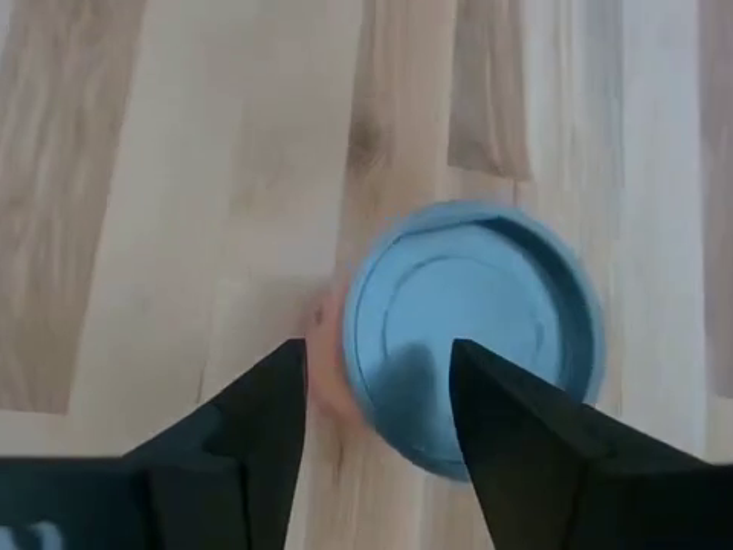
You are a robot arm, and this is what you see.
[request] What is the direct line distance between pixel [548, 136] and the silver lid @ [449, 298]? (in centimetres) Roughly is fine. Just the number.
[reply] 13
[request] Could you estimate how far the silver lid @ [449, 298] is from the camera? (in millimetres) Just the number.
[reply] 139
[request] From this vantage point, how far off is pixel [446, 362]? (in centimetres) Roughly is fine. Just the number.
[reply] 14
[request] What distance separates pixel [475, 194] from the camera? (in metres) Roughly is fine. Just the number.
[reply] 0.22
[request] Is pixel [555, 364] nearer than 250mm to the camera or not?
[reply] Yes.
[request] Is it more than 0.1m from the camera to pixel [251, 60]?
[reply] Yes.
